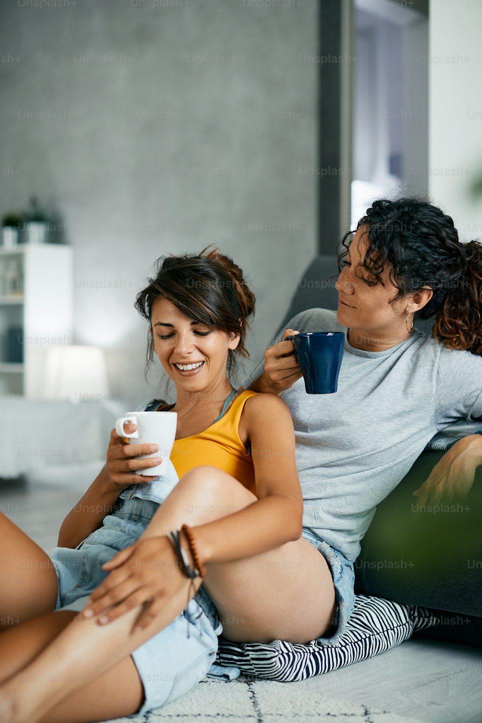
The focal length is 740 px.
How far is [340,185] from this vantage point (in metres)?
3.79

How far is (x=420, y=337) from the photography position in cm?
169

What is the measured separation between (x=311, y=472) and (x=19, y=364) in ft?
14.3

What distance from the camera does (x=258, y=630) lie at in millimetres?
1365

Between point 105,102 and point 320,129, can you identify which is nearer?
point 320,129

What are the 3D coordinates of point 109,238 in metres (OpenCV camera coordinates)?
(-0.91, -0.85, 5.06)

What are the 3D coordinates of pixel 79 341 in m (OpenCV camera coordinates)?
(-1.17, -0.15, 5.32)

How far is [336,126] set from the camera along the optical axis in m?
3.80

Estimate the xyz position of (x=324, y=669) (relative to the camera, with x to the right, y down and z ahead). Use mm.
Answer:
(165, 612, 1461)

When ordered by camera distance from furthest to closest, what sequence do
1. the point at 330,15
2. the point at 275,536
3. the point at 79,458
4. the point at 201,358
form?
the point at 79,458, the point at 330,15, the point at 201,358, the point at 275,536

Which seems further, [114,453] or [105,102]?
[105,102]

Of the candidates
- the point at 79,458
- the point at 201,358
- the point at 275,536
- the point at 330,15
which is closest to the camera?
the point at 275,536

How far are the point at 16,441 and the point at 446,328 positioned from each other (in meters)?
3.03

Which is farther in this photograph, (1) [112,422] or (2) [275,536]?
(1) [112,422]

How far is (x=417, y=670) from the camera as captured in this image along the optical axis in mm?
1513

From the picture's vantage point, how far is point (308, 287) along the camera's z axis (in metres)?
2.17

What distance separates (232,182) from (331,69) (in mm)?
827

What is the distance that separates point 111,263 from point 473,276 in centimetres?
370

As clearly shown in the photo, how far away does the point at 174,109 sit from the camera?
180 inches

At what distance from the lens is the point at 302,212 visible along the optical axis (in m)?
3.90

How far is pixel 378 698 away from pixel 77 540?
26.0 inches

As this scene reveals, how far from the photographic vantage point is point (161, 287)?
150cm

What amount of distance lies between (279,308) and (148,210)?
1313mm
